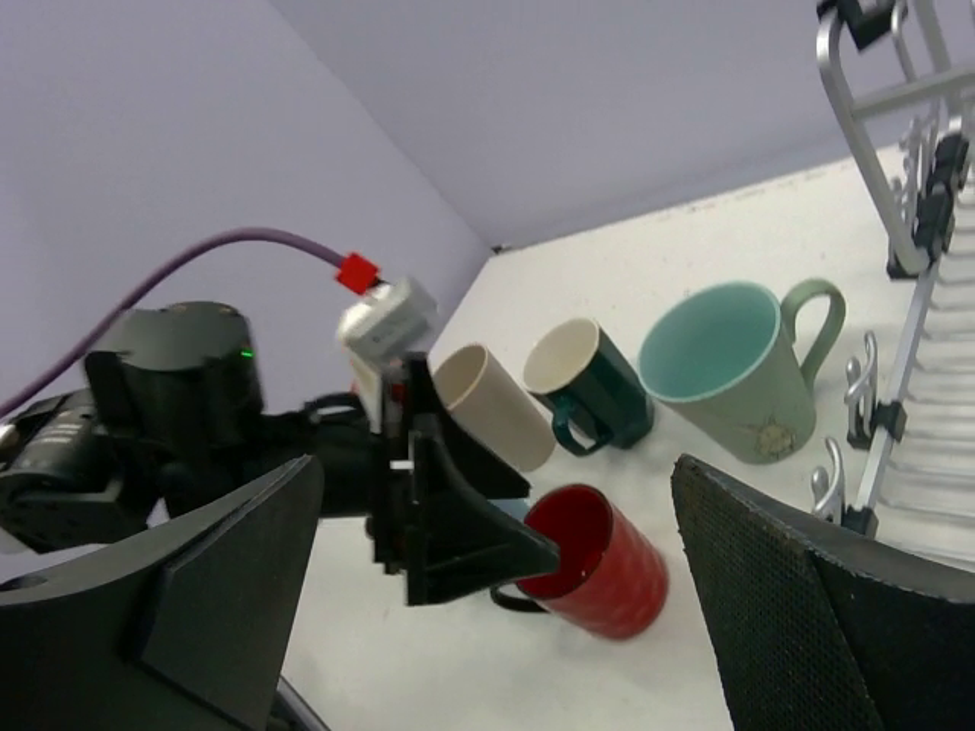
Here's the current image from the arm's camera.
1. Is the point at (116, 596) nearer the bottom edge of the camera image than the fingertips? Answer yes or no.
Yes.
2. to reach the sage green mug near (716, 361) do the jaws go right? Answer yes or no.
Yes.
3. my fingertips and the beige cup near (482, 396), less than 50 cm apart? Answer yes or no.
Yes.
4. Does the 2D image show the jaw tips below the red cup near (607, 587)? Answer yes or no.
No.
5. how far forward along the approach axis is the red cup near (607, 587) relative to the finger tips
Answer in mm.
Approx. 64 mm.
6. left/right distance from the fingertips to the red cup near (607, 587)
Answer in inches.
Roughly 2.9 in to the right.
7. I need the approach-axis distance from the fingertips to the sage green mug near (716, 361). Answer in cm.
Roughly 22.8 cm ahead of the tips.
